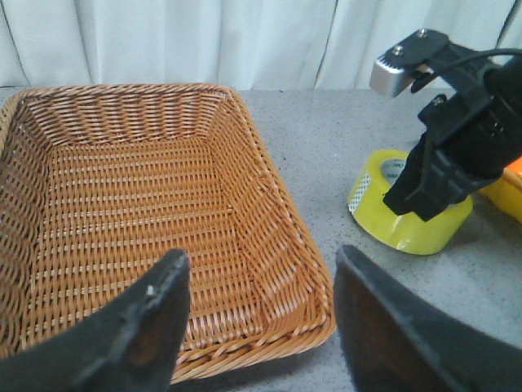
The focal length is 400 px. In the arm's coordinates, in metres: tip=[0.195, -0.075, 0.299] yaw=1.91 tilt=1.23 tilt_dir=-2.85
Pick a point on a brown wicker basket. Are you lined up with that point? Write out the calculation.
Brown wicker basket: at (120, 175)
Going straight down, the gripper lands: below the image
Gap right in the image: about -0.116 m
Gap up in the image: about 0.250 m
Image right, in the arm's axes = (cos(yaw), sin(yaw)) = (cos(1.91), sin(1.91)) = (-0.333, 0.943)
Image up, in the arm's axes = (-sin(yaw), cos(yaw)) = (-0.943, -0.333)
Move = gap right * image right + gap up * image up = -0.116 * (-0.333, 0.943) + 0.250 * (-0.943, -0.333) = (-0.197, -0.193) m
New position = tip + move = (0.195, -0.075) + (-0.197, -0.193) = (-0.002, -0.268) m
Distance to move = sqrt((-0.197)^2 + (-0.193)^2) = 0.276 m
Lined up (within 0.02 m)? 0.276 >= 0.02, so no
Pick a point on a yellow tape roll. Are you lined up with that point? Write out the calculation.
Yellow tape roll: at (406, 233)
Going straight down, the gripper lands: below the image
Gap right in the image: about 0.161 m
Gap up in the image: about 0.187 m
Image right, in the arm's axes = (cos(yaw), sin(yaw)) = (cos(1.91), sin(1.91)) = (-0.333, 0.943)
Image up, in the arm's axes = (-sin(yaw), cos(yaw)) = (-0.943, -0.333)
Move = gap right * image right + gap up * image up = 0.161 * (-0.333, 0.943) + 0.187 * (-0.943, -0.333) = (-0.230, 0.090) m
New position = tip + move = (0.195, -0.075) + (-0.230, 0.090) = (-0.035, 0.015) m
Distance to move = sqrt((-0.230)^2 + 0.090^2) = 0.247 m
Lined up (within 0.02 m)? 0.247 >= 0.02, so no
